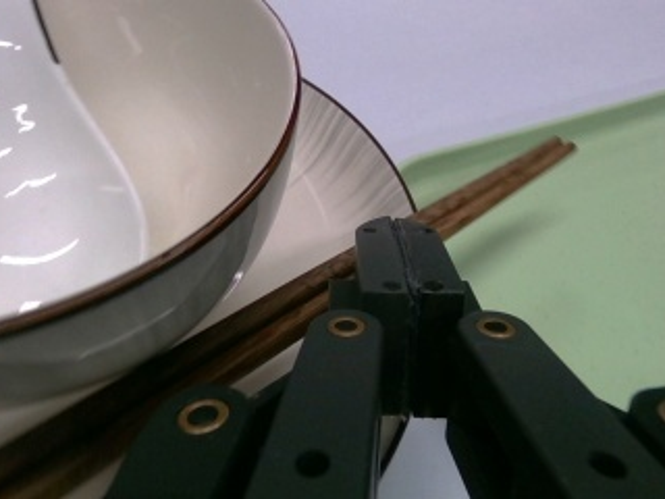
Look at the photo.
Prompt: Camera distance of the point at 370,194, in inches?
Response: about 5.7 inches

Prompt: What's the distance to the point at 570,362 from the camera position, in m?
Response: about 0.143 meters

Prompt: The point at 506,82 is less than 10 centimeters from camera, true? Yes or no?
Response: no

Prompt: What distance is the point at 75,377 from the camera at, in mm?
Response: about 74 millimeters

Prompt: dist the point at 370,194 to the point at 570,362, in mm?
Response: about 85 millimeters

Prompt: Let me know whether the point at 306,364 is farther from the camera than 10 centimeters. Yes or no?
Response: no

